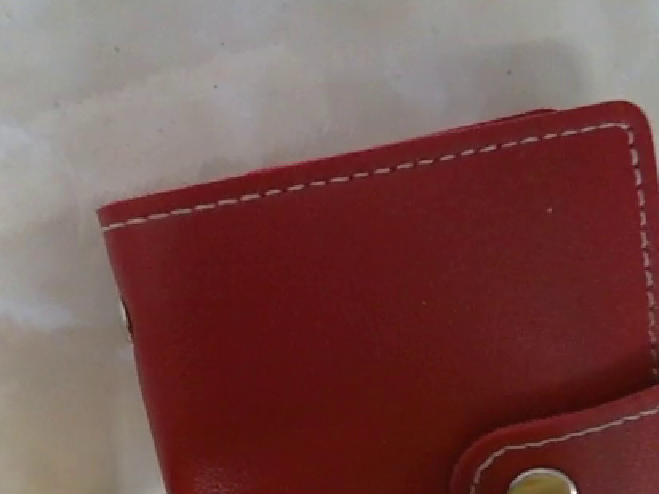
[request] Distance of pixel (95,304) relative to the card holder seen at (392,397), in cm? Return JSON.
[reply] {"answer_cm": 5}
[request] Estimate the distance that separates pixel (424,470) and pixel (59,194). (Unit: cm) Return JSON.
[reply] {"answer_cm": 7}
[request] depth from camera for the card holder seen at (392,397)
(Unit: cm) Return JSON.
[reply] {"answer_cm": 9}
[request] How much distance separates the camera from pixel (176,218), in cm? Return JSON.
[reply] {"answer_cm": 8}
